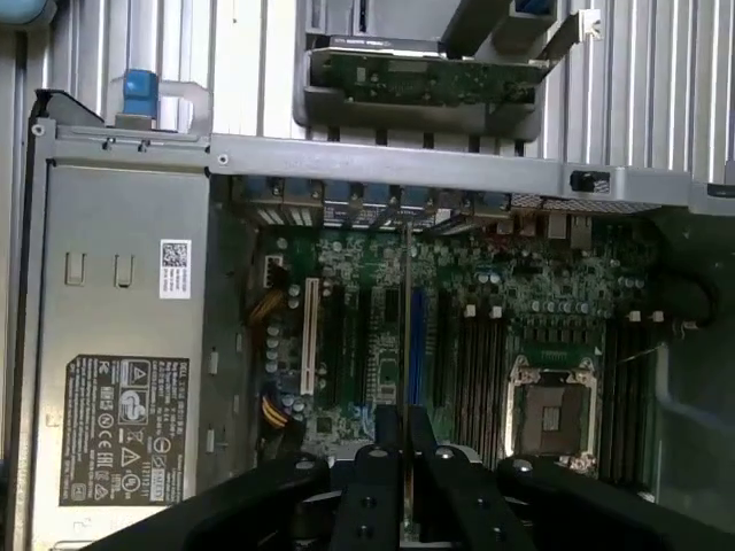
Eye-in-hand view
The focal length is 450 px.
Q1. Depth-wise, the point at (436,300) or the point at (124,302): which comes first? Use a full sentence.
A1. Of the point at (436,300) and the point at (124,302), nearest the camera position is the point at (124,302).

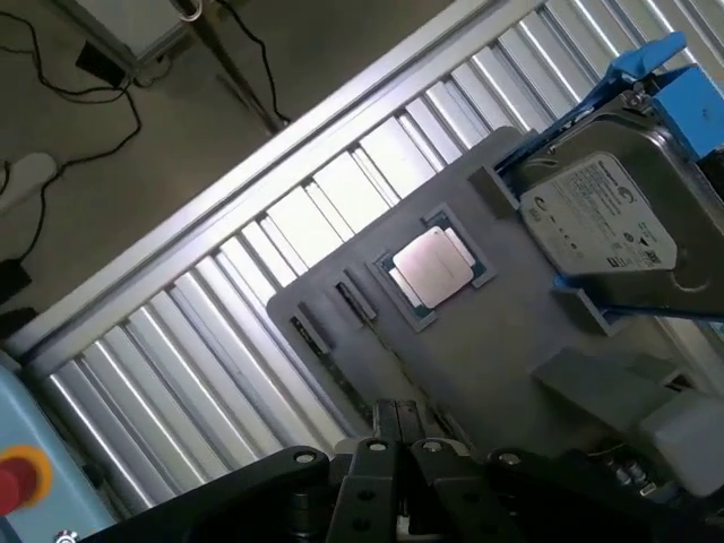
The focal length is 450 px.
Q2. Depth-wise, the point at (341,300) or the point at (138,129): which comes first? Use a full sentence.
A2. Of the point at (341,300) and the point at (138,129), nearest the camera position is the point at (341,300).

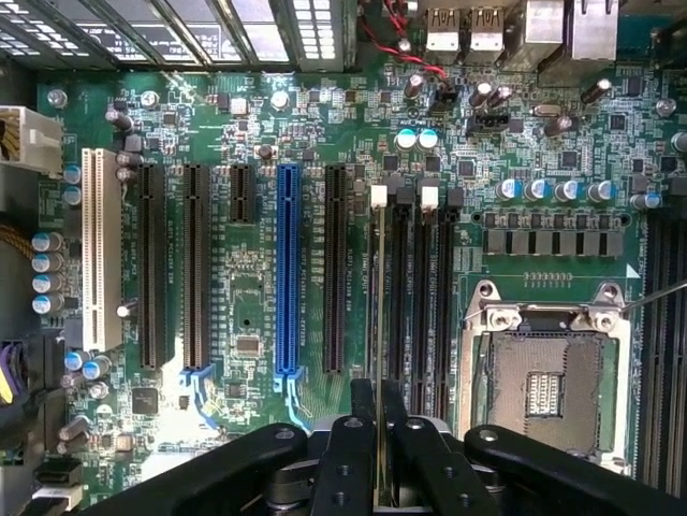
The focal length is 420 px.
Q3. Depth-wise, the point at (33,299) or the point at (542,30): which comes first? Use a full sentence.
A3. Of the point at (33,299) and the point at (542,30), nearest the camera position is the point at (542,30).

